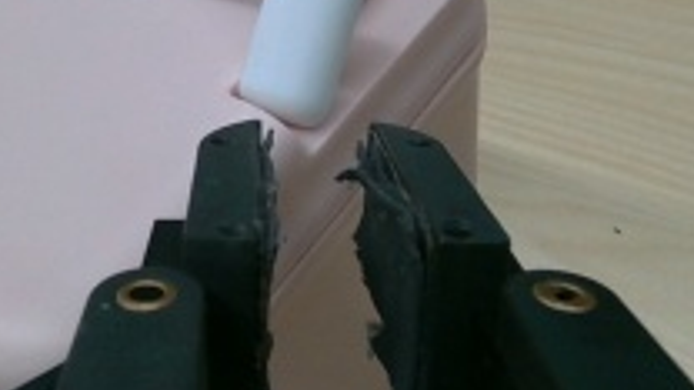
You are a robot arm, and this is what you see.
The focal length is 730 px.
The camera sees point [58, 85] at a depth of 14.9 cm.
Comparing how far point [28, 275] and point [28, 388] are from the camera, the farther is point [28, 275].
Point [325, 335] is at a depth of 17.1 cm.
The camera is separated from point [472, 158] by 20.9 cm.
